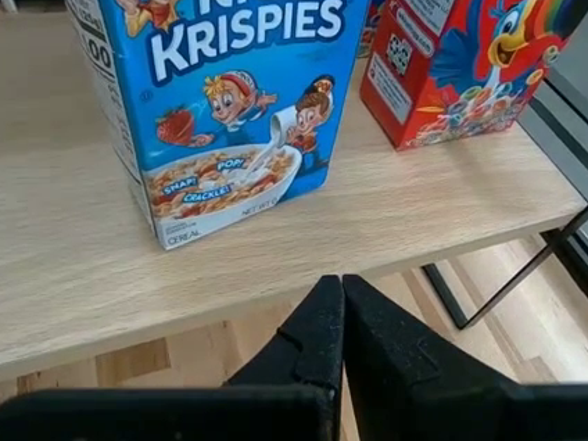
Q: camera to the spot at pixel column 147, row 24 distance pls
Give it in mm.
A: 101 millimeters
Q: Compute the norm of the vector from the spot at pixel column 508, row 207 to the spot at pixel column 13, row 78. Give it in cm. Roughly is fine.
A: 24 centimeters
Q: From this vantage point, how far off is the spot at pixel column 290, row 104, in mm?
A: 143 millimeters
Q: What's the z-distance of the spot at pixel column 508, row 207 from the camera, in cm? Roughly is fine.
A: 20 centimeters
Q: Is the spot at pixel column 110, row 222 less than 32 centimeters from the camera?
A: yes
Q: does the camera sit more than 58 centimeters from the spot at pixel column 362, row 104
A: no
